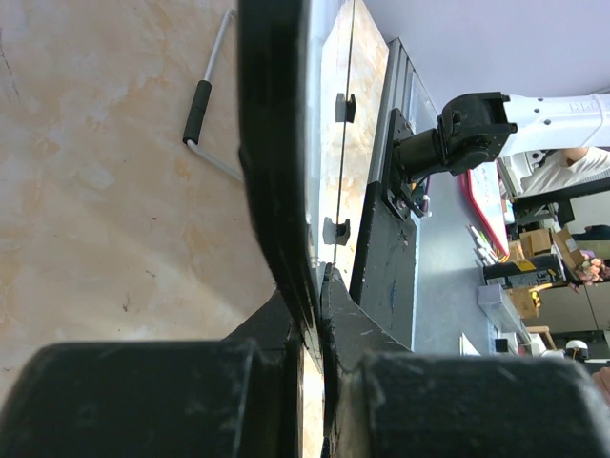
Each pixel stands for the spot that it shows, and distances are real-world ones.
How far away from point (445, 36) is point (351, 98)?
37.7 centimetres

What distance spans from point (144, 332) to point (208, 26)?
234 mm

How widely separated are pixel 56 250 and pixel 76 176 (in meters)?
0.040

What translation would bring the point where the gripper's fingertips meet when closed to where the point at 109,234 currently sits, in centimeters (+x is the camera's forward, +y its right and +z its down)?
(4.6, -10.7, -1.7)

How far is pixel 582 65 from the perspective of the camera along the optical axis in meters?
0.696

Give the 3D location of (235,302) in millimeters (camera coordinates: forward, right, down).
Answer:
(253, -50, 50)

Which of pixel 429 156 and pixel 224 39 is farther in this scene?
pixel 429 156

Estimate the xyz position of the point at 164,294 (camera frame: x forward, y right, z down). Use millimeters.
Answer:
(213, -83, 37)

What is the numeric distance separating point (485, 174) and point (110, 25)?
0.971 metres

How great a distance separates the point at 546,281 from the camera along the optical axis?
2.407ft

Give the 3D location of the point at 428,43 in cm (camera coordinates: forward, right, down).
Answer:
(71.1, 22.8, -35.8)

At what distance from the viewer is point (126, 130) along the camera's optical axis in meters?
0.215

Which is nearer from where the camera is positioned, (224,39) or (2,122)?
(2,122)

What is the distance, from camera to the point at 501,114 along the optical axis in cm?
44.5

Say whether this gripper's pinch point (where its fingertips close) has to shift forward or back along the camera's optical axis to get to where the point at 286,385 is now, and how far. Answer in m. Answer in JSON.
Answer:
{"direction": "back", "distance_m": 0.098}

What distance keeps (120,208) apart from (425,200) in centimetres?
47.4

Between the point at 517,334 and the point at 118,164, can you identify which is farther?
the point at 517,334

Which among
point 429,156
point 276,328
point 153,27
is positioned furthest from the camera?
point 429,156

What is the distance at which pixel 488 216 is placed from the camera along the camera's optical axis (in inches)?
35.67

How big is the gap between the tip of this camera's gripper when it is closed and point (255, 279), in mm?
131

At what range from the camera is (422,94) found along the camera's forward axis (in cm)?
75.7

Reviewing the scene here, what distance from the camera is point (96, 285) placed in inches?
7.26

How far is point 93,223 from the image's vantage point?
7.47 inches

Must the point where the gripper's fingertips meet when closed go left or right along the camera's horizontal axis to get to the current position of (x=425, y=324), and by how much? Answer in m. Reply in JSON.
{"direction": "right", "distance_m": 0.155}

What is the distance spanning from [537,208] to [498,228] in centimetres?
309.3

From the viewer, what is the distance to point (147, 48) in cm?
24.0

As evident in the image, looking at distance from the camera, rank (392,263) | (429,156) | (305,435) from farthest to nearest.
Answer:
(429,156)
(392,263)
(305,435)
